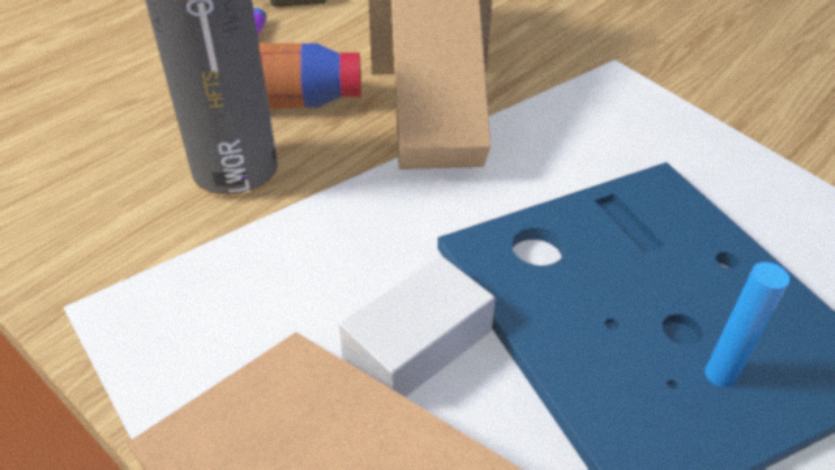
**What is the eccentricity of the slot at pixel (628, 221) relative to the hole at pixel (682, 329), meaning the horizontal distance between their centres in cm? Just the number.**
7.8

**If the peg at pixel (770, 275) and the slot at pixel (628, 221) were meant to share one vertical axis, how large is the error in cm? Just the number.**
10.6

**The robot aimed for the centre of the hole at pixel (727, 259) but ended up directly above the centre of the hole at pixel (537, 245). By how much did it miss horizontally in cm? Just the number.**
10.2

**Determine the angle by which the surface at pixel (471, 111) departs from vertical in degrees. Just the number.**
60

